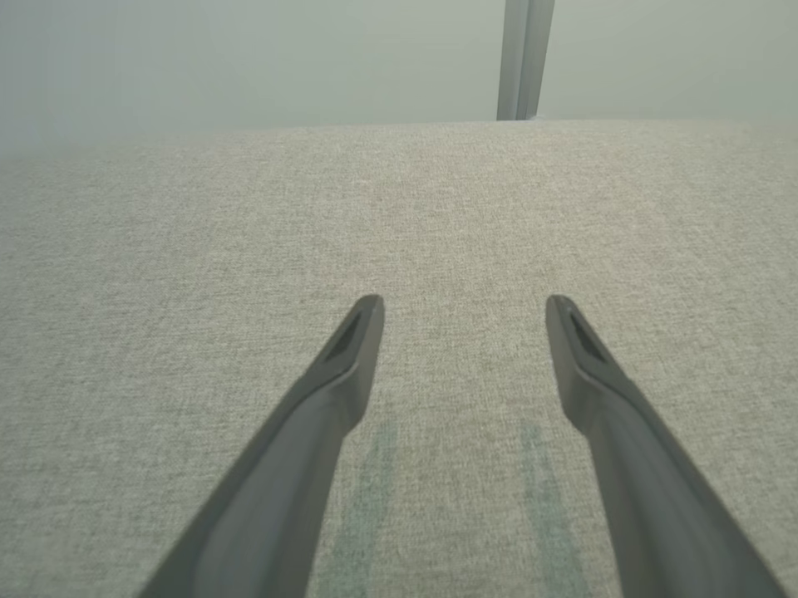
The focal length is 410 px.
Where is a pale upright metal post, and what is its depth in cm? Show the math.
Position in the image: (524, 57)
Edges: (500, 58), (544, 62)
Span in the image = sqrt((544 - 500)**2 + (62 - 58)**2) = 44 px
Physical span ~ 6.7 cm
Distance = focal length * physical span / span in the image = 410 * 6.7 / 44 = 62.4 cm
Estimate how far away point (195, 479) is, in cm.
11.8
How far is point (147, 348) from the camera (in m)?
0.148
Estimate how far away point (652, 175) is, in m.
0.244
